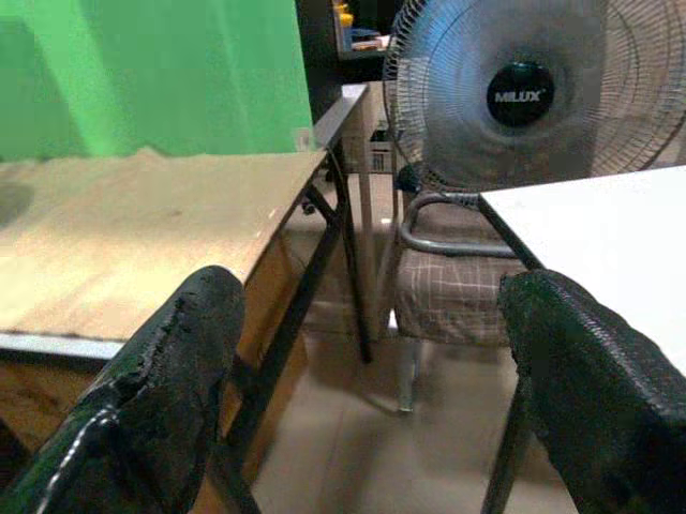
[request] quick q: the spot at pixel 561,265 farther from cam than the spot at pixel 424,103? Reply YES or NO.
[reply] NO.
[request] The fan at 522,95 is how far from the spot at pixel 424,103?
[reply] Approx. 16.7 centimeters.
[request] Does the fan at 522,95 appear deeper in the image than the spot at pixel 307,451? Reply YES or NO.
[reply] NO.
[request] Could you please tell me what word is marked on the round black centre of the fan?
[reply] MILUX
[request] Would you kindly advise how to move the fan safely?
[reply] Switch it off, let the blades stop, and keep fingers out of the wire guard.
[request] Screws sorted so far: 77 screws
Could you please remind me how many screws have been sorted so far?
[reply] 77 screws
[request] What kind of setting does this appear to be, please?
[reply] An indoor room with tables
[request] Estimate the camera's range to the spot at pixel 645,124.
[reply] Approx. 70.8 centimeters.
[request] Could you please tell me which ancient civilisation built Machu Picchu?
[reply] The Inca
